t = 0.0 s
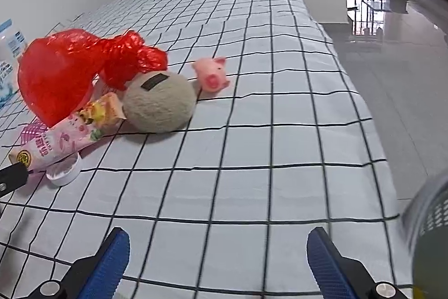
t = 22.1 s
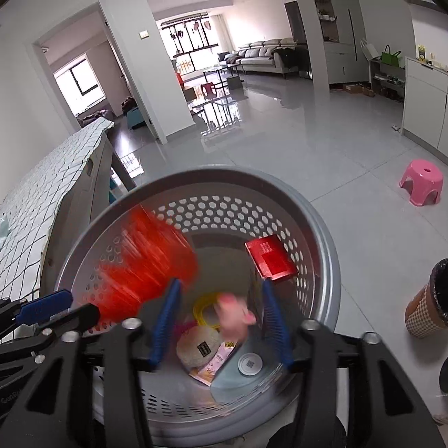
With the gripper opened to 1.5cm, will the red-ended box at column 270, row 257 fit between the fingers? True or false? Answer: false
